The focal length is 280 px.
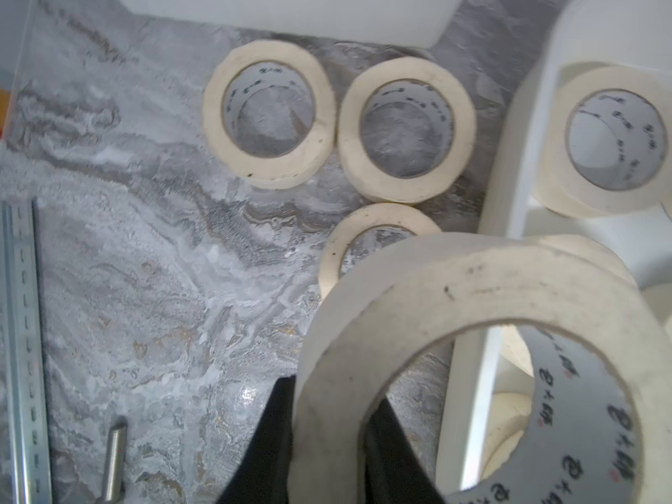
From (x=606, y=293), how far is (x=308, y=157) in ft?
0.660

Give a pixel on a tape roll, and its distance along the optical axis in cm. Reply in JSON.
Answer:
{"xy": [478, 279], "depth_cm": 7.1}

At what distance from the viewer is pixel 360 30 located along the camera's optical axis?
0.813 ft

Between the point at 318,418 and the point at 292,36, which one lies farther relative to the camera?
the point at 292,36

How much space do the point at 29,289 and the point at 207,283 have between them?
16.5 centimetres

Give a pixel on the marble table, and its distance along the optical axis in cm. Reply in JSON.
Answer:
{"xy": [129, 262], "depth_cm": 26.6}

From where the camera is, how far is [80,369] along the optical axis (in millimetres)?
264

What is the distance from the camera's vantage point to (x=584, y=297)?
0.075m

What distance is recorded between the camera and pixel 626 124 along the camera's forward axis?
0.835 feet

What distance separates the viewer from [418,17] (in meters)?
0.225

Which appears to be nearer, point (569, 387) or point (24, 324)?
point (569, 387)

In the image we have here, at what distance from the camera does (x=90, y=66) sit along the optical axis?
26.7 centimetres

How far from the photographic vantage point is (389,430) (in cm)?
7.2

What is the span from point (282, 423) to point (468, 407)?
0.157m

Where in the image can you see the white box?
(517, 143)

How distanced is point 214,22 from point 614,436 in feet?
1.207

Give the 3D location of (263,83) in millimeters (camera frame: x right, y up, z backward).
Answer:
(-70, 152, -262)

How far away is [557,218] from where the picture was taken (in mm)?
269

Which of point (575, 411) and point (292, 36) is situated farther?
point (292, 36)

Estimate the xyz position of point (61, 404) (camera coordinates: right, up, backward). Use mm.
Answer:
(-256, -133, -264)
